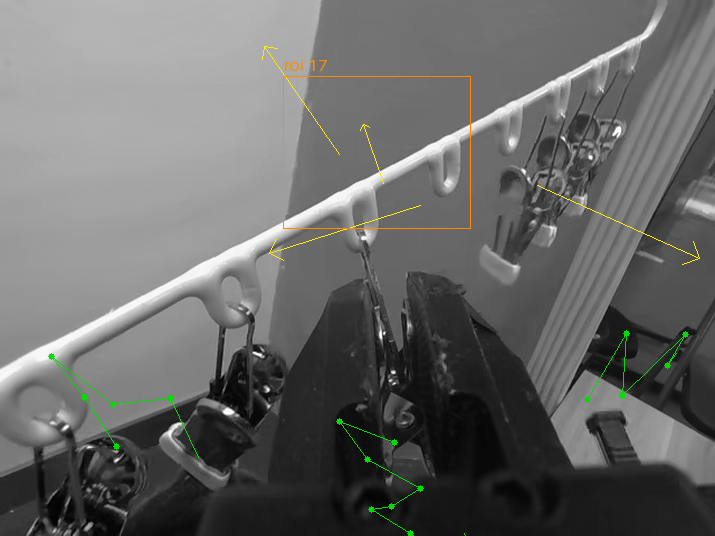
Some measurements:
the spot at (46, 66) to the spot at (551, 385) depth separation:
137 mm.
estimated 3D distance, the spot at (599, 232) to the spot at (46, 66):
713 mm.
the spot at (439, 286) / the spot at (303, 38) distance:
869 mm.
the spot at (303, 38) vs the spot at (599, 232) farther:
The spot at (303, 38).
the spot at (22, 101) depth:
581 mm.
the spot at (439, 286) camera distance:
91 mm.
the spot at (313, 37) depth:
841 mm.
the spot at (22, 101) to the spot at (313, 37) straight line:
498 mm.
